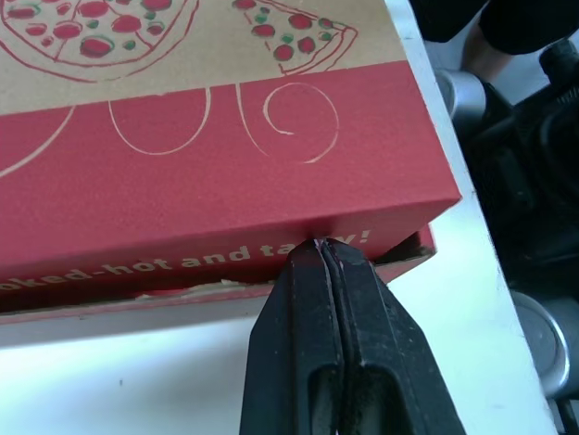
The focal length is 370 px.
camera-to-pixel column 127, row 170 distance ... 9.3 cm
pixel column 474, row 95 distance from lens ... 35.0 cm
camera proximity pixel column 319, row 15 vs pixel column 51, row 273 ... Pixel column 51, row 273
pixel column 172, row 39 camera range ... 11.6 cm
real distance pixel column 127, row 170 to pixel column 61, row 115 ... 3.1 cm
